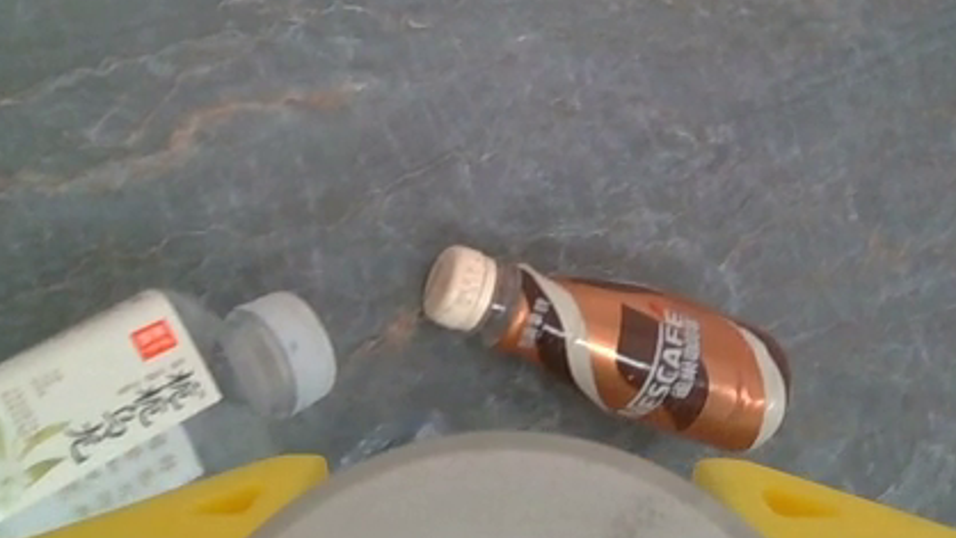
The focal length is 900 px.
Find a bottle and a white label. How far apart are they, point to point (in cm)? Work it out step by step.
Bottle: pixel (662, 360), depth ≈ 36.8 cm
White label: pixel (8, 438), depth ≈ 23.0 cm
Offset in the image plane ≈ 19.4 cm
Depth offset = 36.8 − 23.0 = 13.8 cm
Total distance = √(offset in the image plane² + depth offset²) = √(19.4² + 13.8²) = 23.8 cm
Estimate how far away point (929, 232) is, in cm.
63.3
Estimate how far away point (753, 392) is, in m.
0.383
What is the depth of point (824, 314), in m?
0.532
